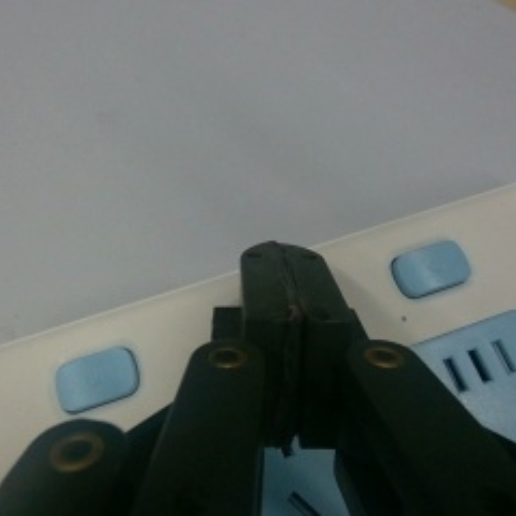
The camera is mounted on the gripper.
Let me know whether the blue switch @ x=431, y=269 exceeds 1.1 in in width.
no
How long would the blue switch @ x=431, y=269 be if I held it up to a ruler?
Approximately 0.7 in.
